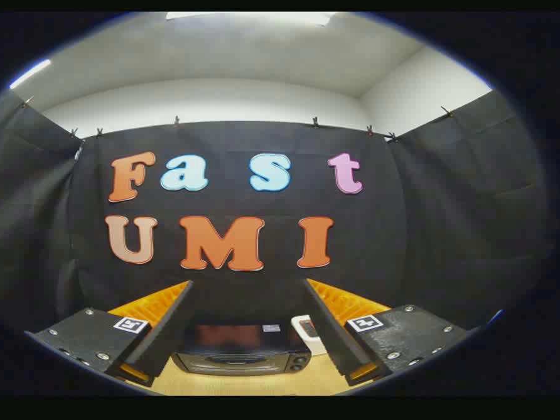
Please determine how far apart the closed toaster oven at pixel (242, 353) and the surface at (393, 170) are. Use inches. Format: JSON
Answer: {"estimate_in": 55.9}
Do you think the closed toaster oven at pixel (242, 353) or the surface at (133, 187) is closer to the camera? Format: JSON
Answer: {"estimate": "closed toaster oven at pixel (242, 353)"}
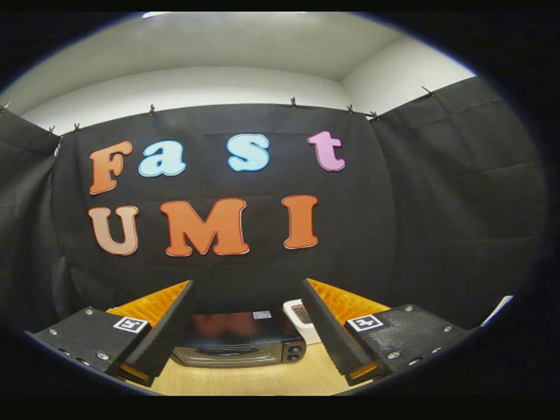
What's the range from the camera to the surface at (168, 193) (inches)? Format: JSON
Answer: {"estimate_in": 34.2}
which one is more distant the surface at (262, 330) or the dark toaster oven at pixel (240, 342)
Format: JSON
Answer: {"estimate": "surface at (262, 330)"}
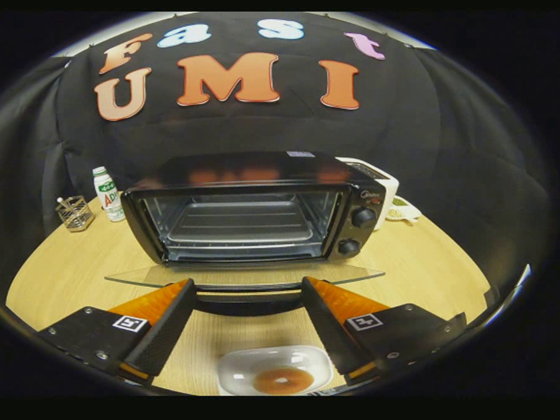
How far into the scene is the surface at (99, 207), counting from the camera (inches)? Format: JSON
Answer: {"estimate_in": 20.1}
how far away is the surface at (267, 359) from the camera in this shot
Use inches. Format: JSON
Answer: {"estimate_in": 7.5}
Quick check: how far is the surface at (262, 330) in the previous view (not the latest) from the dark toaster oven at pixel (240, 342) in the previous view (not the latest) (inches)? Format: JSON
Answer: {"estimate_in": 3.7}
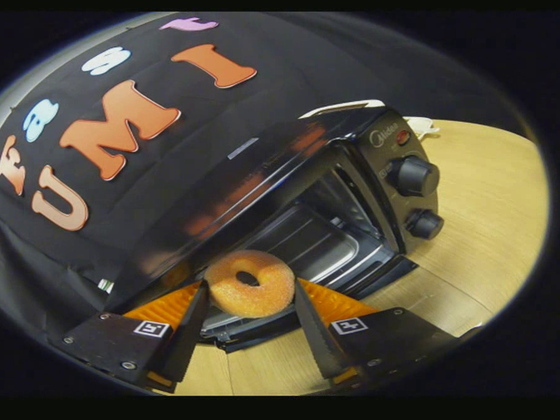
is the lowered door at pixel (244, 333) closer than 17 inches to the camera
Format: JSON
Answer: {"estimate": true}
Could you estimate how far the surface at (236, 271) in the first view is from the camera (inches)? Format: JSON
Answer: {"estimate_in": 36.1}
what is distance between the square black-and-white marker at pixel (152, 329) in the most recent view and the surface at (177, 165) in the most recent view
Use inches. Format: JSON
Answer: {"estimate_in": 27.8}
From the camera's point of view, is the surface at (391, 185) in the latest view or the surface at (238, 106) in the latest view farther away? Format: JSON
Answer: {"estimate": "surface at (238, 106) in the latest view"}
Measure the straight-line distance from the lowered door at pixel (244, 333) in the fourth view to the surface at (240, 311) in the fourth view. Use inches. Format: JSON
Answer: {"estimate_in": 4.9}
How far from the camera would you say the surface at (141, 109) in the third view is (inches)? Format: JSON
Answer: {"estimate_in": 24.8}
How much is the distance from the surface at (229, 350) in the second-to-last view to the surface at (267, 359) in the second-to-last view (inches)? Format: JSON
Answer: {"estimate_in": 2.2}
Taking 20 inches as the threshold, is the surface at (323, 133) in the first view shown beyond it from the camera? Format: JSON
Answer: {"estimate": true}
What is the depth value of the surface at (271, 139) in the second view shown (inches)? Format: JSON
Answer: {"estimate_in": 40.3}
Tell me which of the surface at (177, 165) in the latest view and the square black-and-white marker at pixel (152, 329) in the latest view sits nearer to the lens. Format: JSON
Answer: {"estimate": "square black-and-white marker at pixel (152, 329) in the latest view"}
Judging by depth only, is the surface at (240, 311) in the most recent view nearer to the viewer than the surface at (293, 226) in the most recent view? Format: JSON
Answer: {"estimate": true}
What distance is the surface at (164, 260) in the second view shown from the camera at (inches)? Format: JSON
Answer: {"estimate_in": 33.1}
